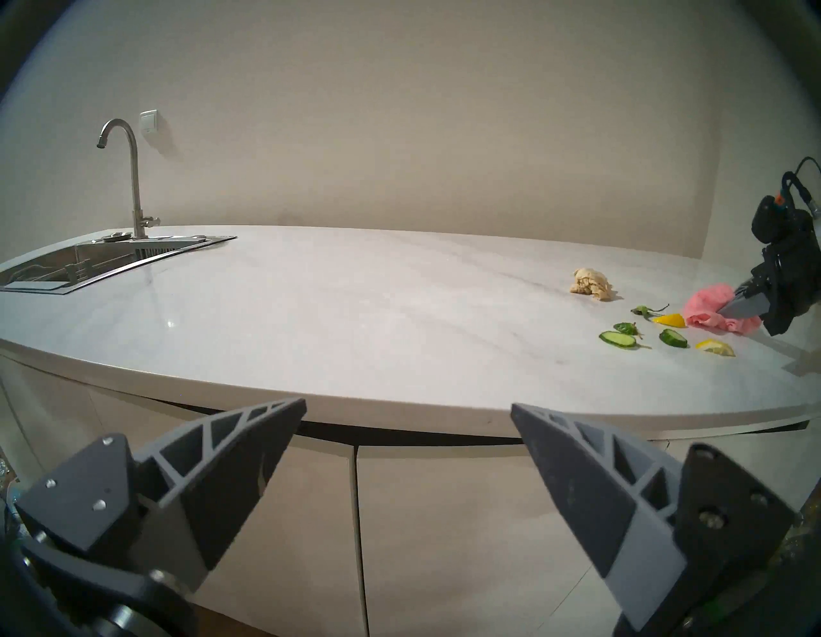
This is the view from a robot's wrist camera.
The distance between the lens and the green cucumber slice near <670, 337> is 25.7 cm.
